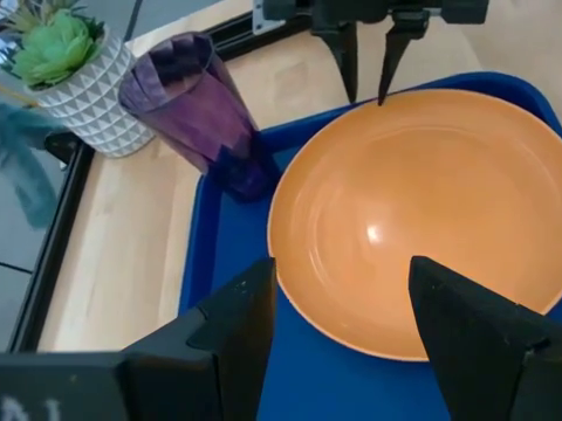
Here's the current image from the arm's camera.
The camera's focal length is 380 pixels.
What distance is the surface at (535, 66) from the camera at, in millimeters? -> 347
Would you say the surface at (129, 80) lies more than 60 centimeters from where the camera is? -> Nope.
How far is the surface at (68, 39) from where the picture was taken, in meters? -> 0.444
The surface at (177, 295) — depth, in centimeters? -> 39.0
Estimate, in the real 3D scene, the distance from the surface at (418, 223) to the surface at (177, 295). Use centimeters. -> 24.4
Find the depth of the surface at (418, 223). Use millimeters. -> 309
